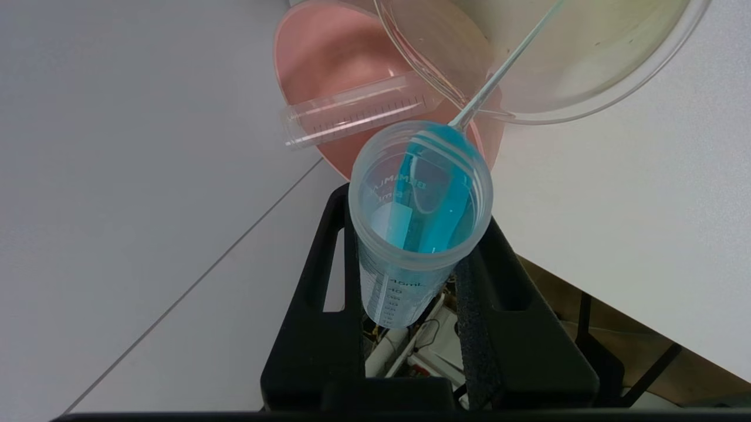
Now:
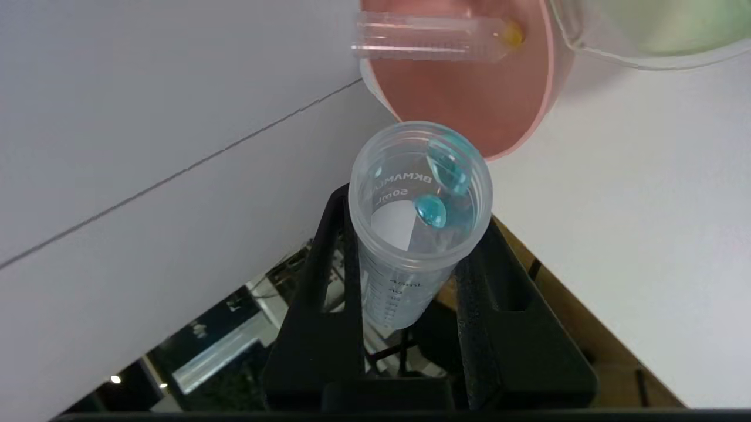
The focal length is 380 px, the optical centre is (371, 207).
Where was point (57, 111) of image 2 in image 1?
[34, 293]
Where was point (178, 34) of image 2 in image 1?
[128, 183]
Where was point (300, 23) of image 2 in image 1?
[248, 125]
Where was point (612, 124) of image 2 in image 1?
[583, 133]
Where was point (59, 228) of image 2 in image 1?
[77, 392]
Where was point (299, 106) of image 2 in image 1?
[280, 195]
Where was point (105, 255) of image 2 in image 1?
[134, 398]
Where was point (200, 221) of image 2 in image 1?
[221, 332]
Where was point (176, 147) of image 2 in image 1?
[168, 277]
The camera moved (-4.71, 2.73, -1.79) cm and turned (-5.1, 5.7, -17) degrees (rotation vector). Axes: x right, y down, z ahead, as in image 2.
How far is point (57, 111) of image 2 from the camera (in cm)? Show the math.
In image 1: (34, 293)
Lens distortion: small
Without the rotation = (34, 293) rotated by (5.1, -5.7, 17) degrees = (-45, 148)
Disparity in x = -45 - 57 = -102 px
Pixels from centre = -45 - 371 = -416 px
Depth = (focal length * move right - pixels from centre * move ahead) / disparity = (380 * (-4.71) - (-416) * (-1.79)) / (-102) = (-1789.8 - 744.64) / (-102) = -2534.44 / (-102) = 24.8 cm
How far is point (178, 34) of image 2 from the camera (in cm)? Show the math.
In image 1: (128, 183)
Lens distortion: small
Without the rotation = (128, 183) rotated by (5.1, -5.7, 17) degrees = (91, 63)
Disparity in x = 91 - 178 = -87 px
Pixels from centre = 91 - 371 = -280 px
Depth = (focal length * move right - pixels from centre * move ahead) / disparity = (380 * (-4.71) - (-280) * (-1.79)) / (-87) = (-1789.8 - 501.2) / (-87) = -2291 / (-87) = 26.3 cm
